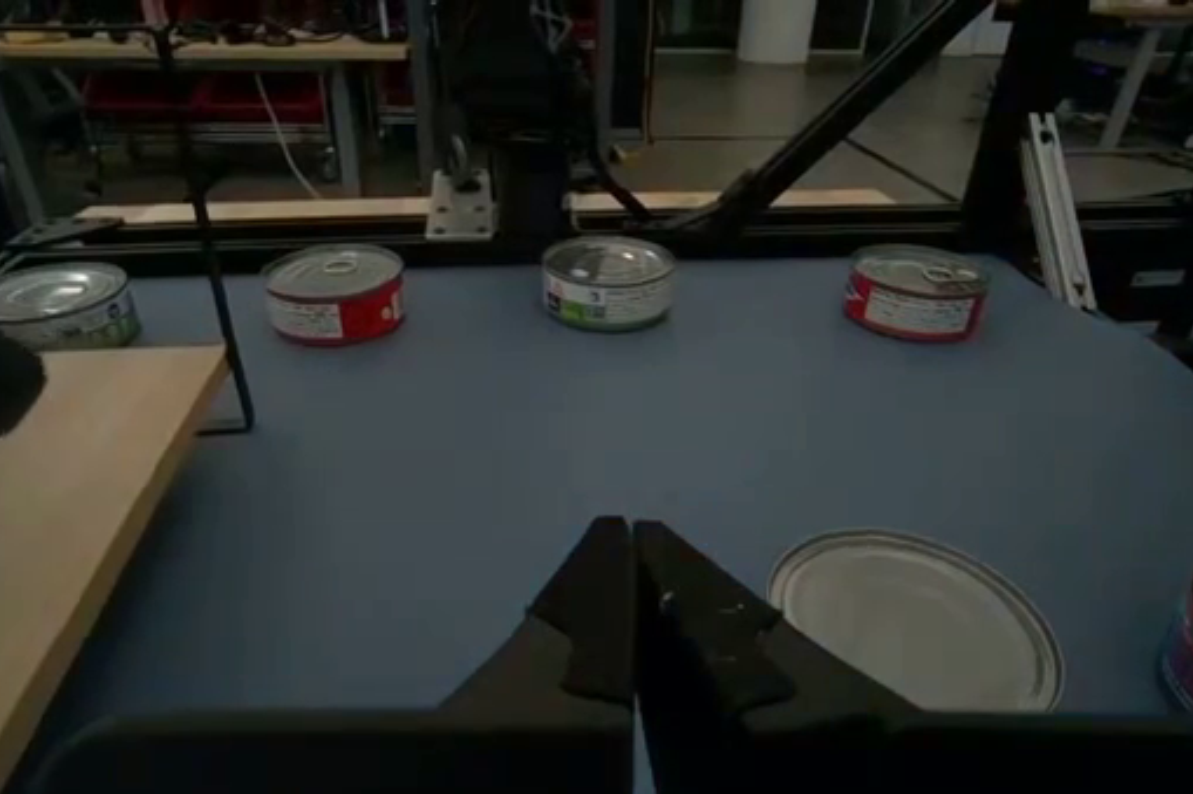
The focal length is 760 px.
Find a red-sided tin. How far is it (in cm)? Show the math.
Pixel: (336, 282)
Endpoints: (268, 296), (401, 296)
Size in pixels = 401 − 268 = 133 px
True size ≈ 7.6 cm
Depth = focal length × true size / size in pixels = 760 × 7.6 / 133 = 43.4 cm
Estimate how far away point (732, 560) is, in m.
0.303
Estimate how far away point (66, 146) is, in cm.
322.0
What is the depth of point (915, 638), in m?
0.235
